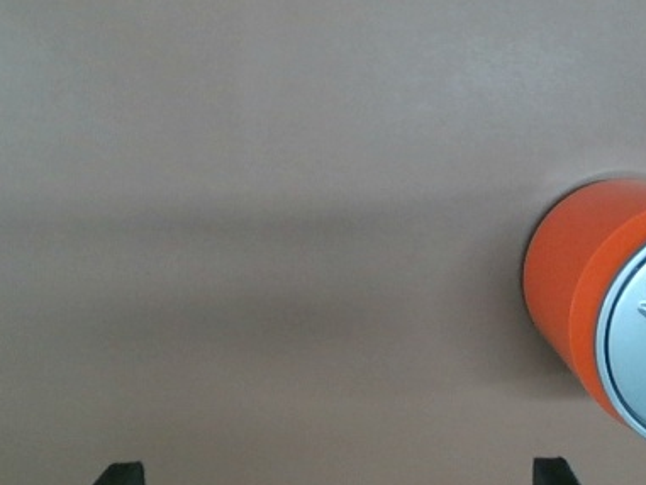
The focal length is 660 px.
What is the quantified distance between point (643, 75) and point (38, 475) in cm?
72.0

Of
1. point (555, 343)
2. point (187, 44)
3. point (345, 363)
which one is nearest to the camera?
point (555, 343)

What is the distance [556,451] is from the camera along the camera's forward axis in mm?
649

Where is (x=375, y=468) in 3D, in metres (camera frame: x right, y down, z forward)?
(0.055, 0.231, 0.671)

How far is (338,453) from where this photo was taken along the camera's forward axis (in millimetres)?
672

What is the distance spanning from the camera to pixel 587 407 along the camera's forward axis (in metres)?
0.637

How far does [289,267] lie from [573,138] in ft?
0.970

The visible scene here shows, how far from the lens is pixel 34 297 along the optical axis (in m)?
0.672

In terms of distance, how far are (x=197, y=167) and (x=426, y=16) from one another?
0.254 metres

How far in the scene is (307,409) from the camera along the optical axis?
66.6 cm

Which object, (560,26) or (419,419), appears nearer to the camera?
(560,26)

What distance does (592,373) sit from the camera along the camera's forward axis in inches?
17.19

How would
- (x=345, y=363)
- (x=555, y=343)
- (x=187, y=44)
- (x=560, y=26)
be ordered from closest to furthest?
(x=555, y=343)
(x=560, y=26)
(x=187, y=44)
(x=345, y=363)

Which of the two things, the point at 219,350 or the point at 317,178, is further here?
the point at 219,350

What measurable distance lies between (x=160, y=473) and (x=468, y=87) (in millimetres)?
496

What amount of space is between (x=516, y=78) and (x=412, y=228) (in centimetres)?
16.8

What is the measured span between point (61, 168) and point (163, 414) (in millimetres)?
262

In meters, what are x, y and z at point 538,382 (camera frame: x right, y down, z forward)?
(0.214, 0.139, 0.637)

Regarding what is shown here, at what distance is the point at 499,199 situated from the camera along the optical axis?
1.994 feet

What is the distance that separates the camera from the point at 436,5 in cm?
58.2

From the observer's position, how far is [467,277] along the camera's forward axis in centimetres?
62.5

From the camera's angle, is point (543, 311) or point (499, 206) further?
point (499, 206)

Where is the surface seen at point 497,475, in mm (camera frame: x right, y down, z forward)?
(179, 238, 659)
